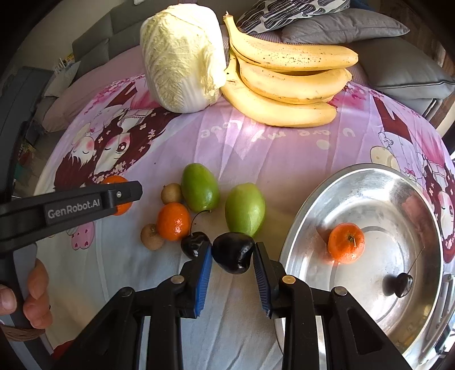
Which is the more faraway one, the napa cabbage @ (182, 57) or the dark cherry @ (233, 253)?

the napa cabbage

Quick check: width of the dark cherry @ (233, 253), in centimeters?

Somewhere near 2.6 centimeters.

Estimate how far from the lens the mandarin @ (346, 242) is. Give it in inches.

I'd say 4.8 inches.

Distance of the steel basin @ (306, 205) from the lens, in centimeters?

Approximately 13.4 centimeters.

